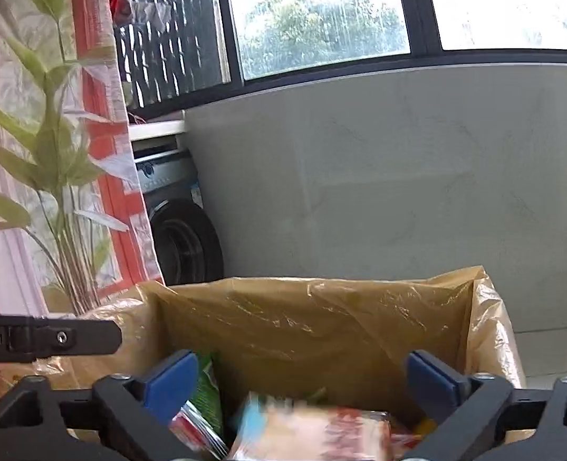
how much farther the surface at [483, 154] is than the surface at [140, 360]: 845 mm
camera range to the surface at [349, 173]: 1325 mm
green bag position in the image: [208, 395]
